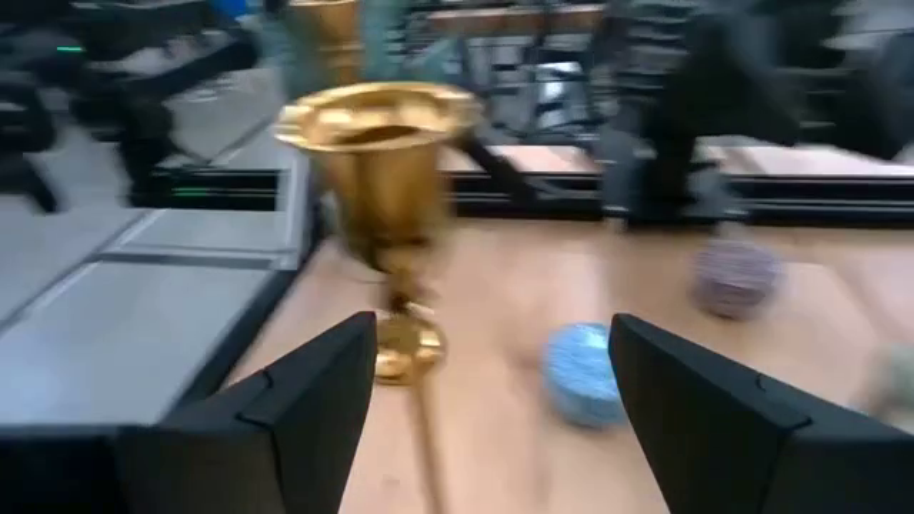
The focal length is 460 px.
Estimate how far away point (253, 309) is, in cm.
40.8
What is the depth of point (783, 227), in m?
0.449
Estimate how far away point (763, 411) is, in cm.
6.3
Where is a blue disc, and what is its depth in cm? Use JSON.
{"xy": [581, 387], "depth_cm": 27.4}
